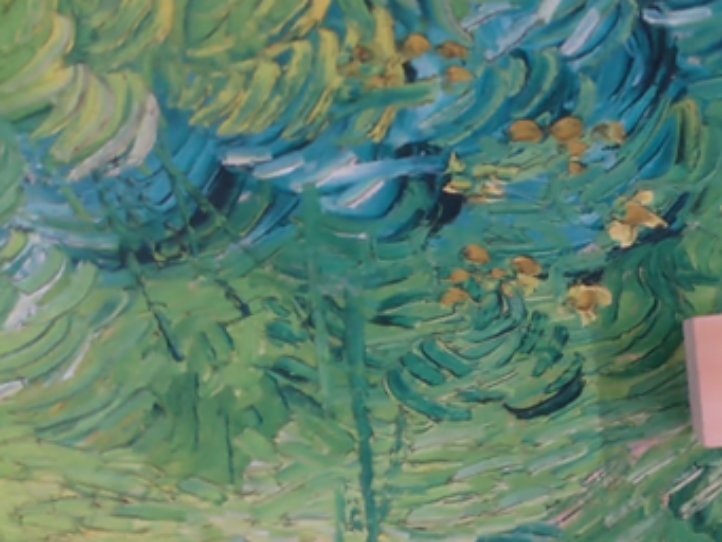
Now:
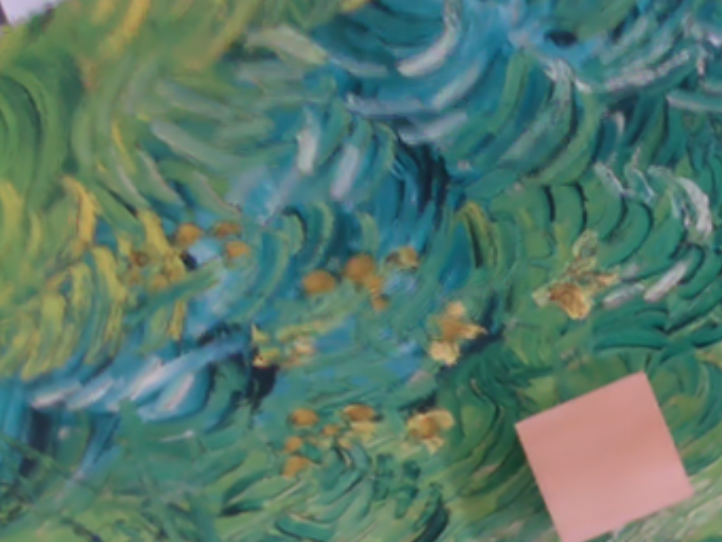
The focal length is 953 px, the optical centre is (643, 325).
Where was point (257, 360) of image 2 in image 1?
[447, 187]
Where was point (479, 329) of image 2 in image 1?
[661, 221]
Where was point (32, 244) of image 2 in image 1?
[264, 6]
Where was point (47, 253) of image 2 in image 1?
[276, 19]
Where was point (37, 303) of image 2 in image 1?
[252, 65]
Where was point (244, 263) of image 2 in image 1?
[461, 91]
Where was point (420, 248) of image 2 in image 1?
[628, 128]
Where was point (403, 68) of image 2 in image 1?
out of view
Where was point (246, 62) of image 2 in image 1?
out of view
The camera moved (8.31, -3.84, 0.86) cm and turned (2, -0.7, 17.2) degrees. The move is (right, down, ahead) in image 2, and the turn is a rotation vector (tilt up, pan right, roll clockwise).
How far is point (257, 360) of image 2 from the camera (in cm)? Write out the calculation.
Match in image 1: (447, 187)
Lens distortion: small
With the camera's turn undone = (447, 187) rotated by (-2, 0.7, -17.2) degrees = (433, 283)
Parallax in x = 433 - 257 = 176 px
Pixels from centre = 433 - 643 = -210 px
Depth = (focal length · move right - pixels from centre · move ahead) / parallax = (953 · 8.31 - (-210) · 0.86) / 176 = (7919.43 - (-180.6)) / 176 = 8100.03 / 176 = 46.0 cm
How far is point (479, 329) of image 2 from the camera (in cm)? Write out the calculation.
Match in image 1: (661, 221)
Lens distortion: small
With the camera's turn undone = (661, 221) rotated by (-2, 0.7, -17.2) degrees = (646, 252)
Parallax in x = 646 - 479 = 167 px
Pixels from centre = 646 - 643 = 3 px
Depth = (focal length · move right - pixels from centre · move ahead) / parallax = (953 · 8.31 - 3 · 0.86) / 167 = (7919.43 - 2.58) / 167 = 7916.85 / 167 = 47.4 cm
